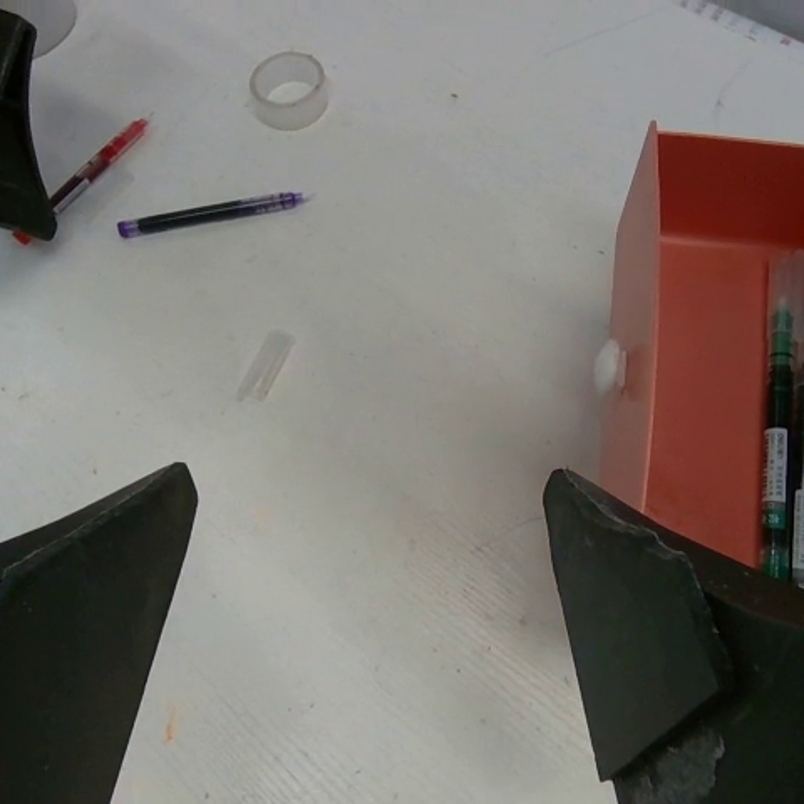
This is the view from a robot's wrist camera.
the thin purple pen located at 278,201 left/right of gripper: left
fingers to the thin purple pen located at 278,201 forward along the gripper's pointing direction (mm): 275
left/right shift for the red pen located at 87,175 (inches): 8 left
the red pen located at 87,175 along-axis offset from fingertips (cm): 30
